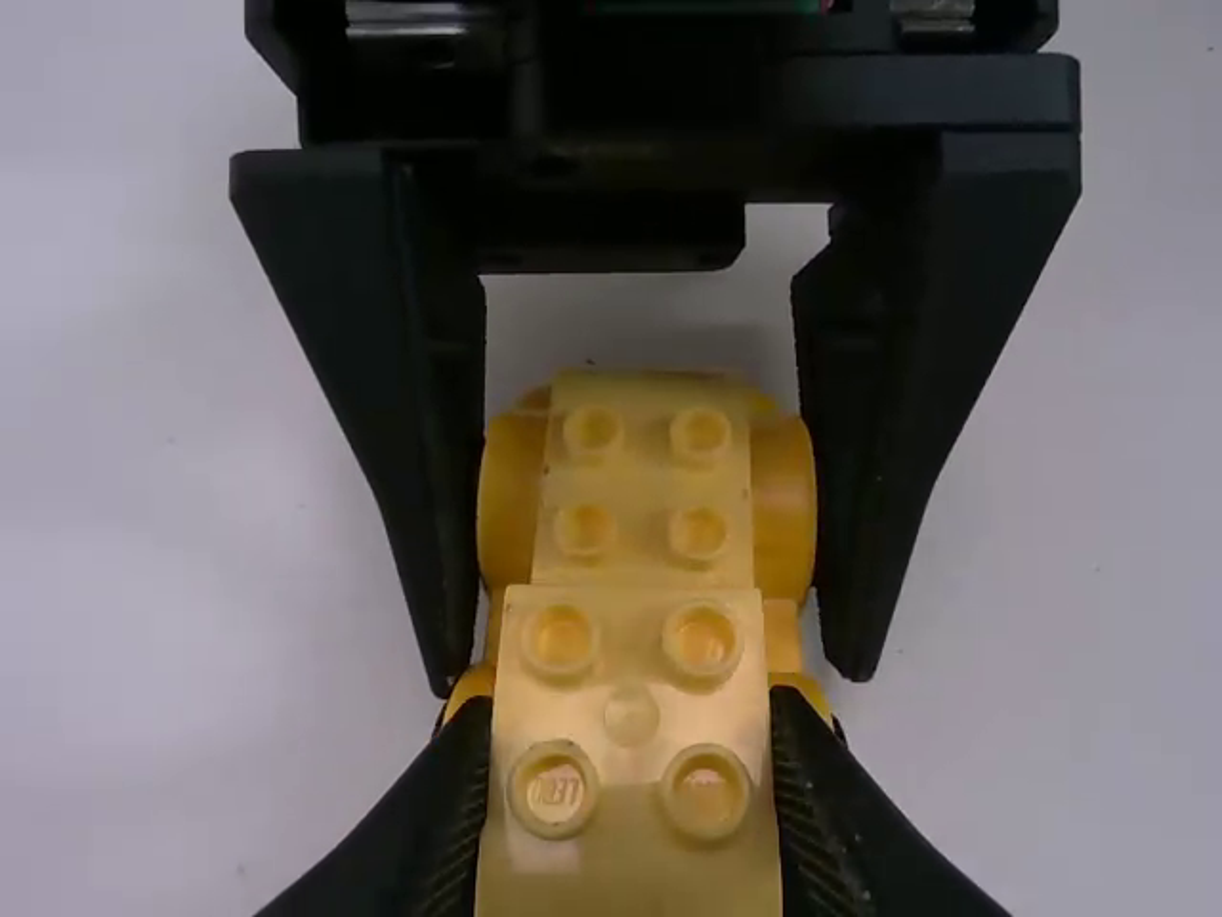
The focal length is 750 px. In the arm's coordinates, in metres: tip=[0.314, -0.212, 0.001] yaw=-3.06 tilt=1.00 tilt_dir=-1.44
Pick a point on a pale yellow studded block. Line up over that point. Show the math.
Pale yellow studded block: pixel (629, 717)
Spot straight below the gripper: (631, 736)
Error right in the picture ≈ 0.001 m
Error up in the picture ≈ 0.000 m
Picture right, in the arm's axes = (cos(yaw), sin(yaw)) = (cos(-3.06), sin(-3.06)) = (-0.997, -0.082)
Picture up, in the arm's axes = (-sin(yaw), cos(yaw)) = (0.082, -0.997)
Move = error right × picture right + error up × picture up = 0.001 × (-0.997, -0.082) + 0.000 × (0.082, -0.997) = (-0.001, 0.000) m
Target = tip + move = (0.314, -0.212) + (-0.001, 0.000) = (0.313, -0.212) m
Distance to move = √((-0.001)² + 0.000²) = 0.001 m
Lined up before the move (within 0.02 m)? 0.001 < 0.02, so yes
